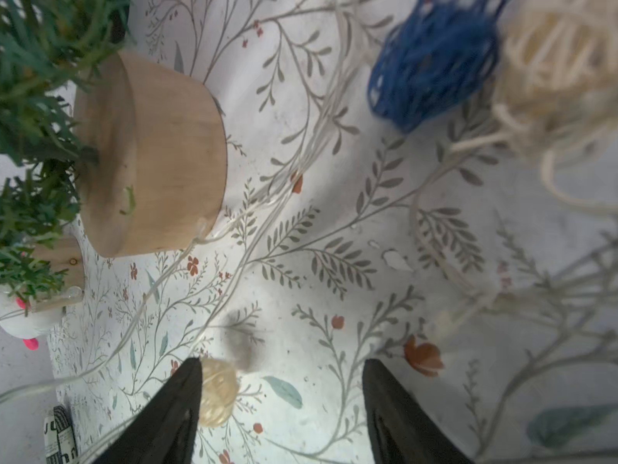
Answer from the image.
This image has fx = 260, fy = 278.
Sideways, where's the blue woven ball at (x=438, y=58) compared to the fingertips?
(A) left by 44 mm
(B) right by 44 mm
B

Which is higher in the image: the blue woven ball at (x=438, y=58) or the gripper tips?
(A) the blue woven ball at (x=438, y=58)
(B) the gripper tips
A

